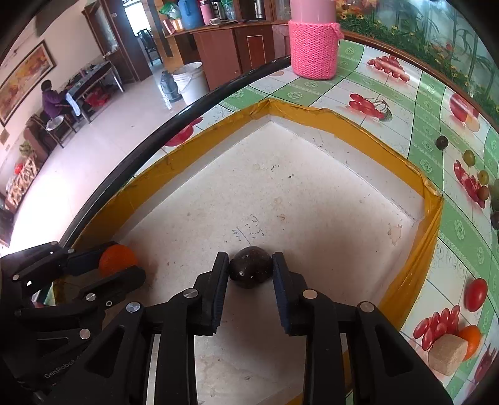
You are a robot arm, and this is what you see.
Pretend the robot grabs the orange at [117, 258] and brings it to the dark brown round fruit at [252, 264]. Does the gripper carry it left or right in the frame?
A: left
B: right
B
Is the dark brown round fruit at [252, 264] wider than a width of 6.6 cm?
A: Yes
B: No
B
